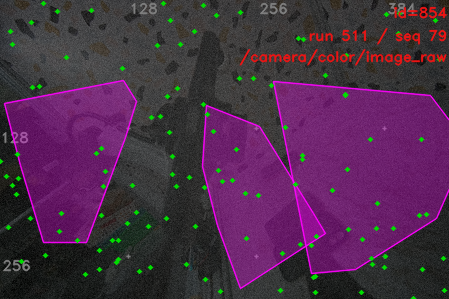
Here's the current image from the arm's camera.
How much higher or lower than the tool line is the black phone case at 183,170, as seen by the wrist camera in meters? In the tool frame, the black phone case at 183,170's up/down displacement from the approach line is 0.045 m up.
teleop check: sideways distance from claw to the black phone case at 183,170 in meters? To line the gripper up with the black phone case at 183,170, it needs to move 0.024 m left.
